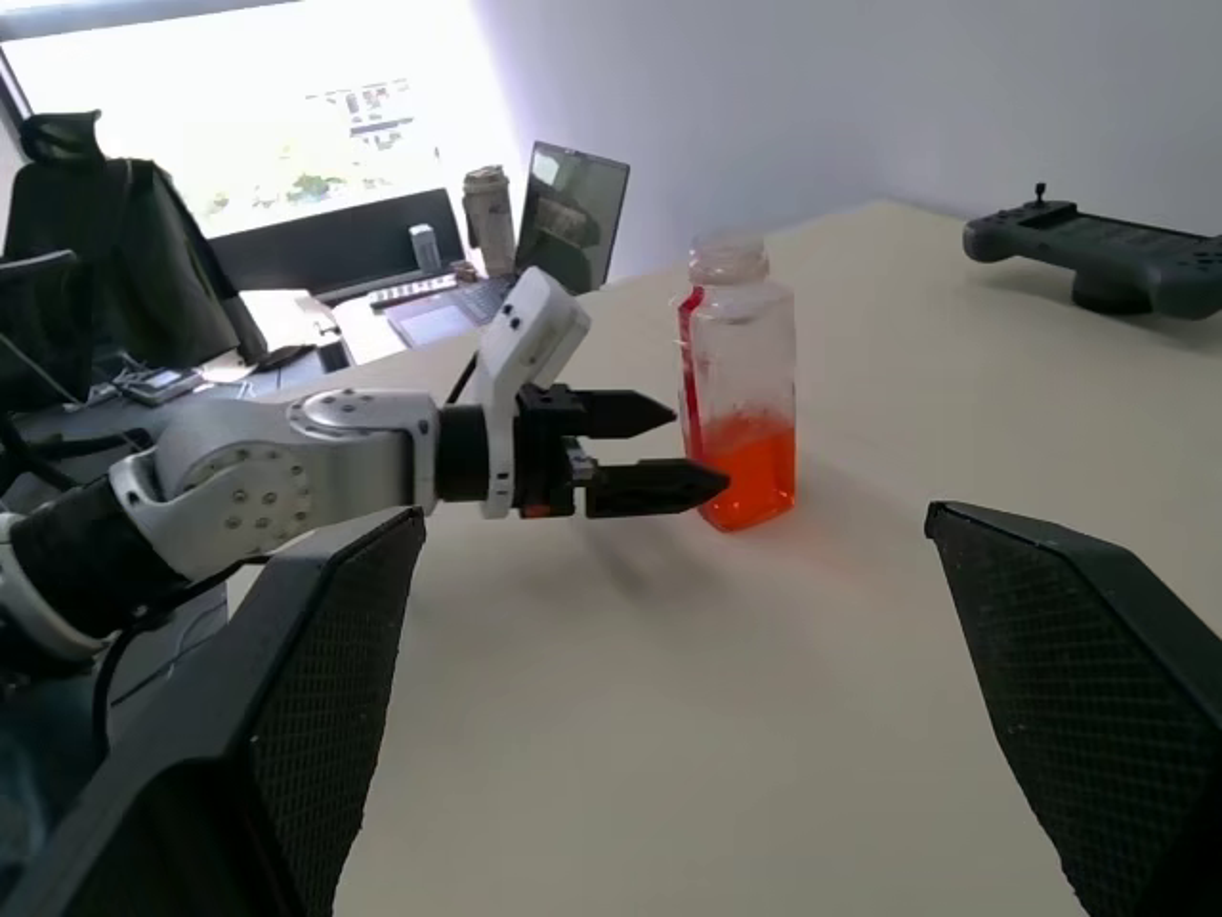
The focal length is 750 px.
Operator: how long is the bottle
Use centimeters.
Robot: It's 15.9 centimeters long.
Operator: Jaw opening for the bottle, in centimeters?
Robot: I'd estimate 6.1 centimeters.
Operator: I'd like the distance from the camera to the bottle. Use centimeters.
Robot: 37.6 centimeters, roughly.
